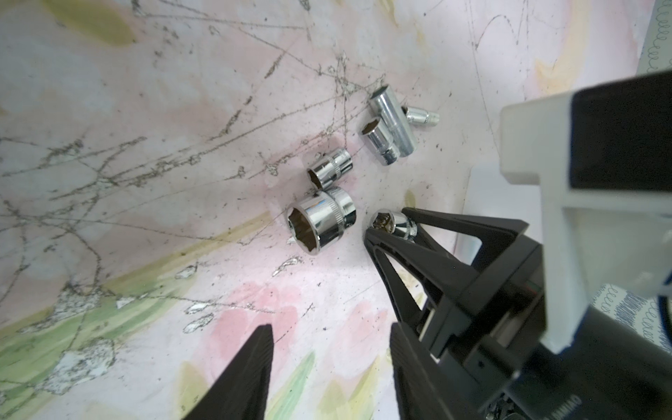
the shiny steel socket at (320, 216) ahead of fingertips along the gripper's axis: 0.049 meters
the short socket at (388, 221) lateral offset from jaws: 0.045 meters right
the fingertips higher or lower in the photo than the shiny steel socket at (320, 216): lower
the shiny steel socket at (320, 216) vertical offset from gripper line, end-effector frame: 0.025 meters up
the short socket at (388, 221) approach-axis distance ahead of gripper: 0.096 meters
